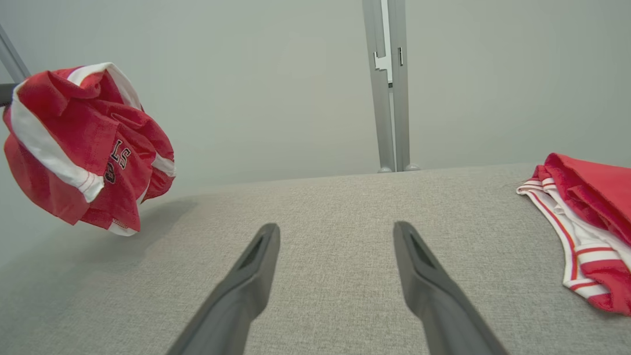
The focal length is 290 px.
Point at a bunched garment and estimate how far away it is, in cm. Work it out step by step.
Pixel: (88, 146)
Edge pixels: (34, 75), (139, 229)
Apparent span = √((139 - 34)² + (229 - 75)²) = 186 px
Physical span ≈ 18.0 cm
Depth = focal length · physical span / apparent span = 290 · 18.0 / 186 = 28.1 cm
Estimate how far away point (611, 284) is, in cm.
17.9
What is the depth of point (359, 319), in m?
0.212
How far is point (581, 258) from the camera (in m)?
0.206
